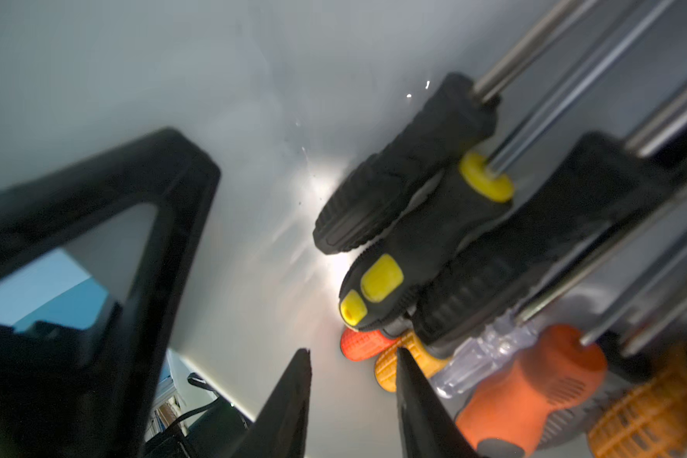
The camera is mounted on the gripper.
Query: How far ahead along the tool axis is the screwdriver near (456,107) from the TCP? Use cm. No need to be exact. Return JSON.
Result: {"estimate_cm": 1}
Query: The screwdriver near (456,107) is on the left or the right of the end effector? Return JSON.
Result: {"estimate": "right"}
